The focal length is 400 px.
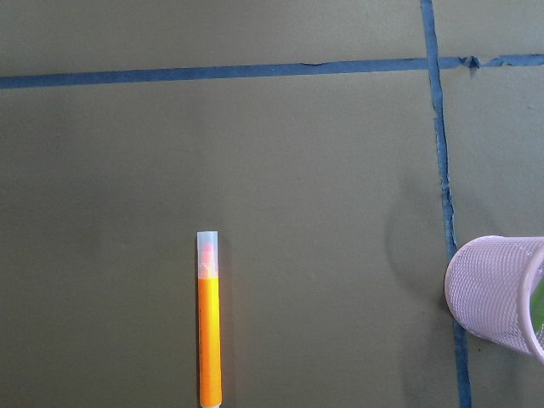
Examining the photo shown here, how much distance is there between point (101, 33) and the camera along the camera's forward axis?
324 mm

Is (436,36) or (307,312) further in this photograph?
(436,36)

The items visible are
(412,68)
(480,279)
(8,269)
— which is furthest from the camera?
(412,68)

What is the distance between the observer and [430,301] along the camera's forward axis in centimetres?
31.3

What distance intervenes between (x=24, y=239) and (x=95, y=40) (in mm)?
169

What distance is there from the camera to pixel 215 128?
1.050 ft

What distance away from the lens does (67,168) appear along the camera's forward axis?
0.312 m

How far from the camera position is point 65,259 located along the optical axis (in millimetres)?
305

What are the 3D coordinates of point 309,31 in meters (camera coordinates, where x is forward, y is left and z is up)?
(0.331, -0.031, 0.147)

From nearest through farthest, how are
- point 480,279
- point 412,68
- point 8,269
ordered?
point 480,279 < point 8,269 < point 412,68

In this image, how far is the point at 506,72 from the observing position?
13.18 inches

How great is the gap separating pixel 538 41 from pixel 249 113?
25.8 cm

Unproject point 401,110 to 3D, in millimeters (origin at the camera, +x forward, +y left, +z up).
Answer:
(328, -107, 80)

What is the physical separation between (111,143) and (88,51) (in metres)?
0.079

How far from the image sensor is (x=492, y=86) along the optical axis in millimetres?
333

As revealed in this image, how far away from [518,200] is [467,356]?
0.438 ft

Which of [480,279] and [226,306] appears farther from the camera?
[226,306]

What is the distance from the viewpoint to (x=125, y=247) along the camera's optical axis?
0.308 m

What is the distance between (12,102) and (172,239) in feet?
0.556

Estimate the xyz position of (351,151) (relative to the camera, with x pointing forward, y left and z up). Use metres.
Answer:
(0.323, -0.064, 0.045)

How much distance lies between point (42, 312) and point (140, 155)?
0.463ft

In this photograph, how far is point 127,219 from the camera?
0.310 metres

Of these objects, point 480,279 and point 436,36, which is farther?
point 436,36
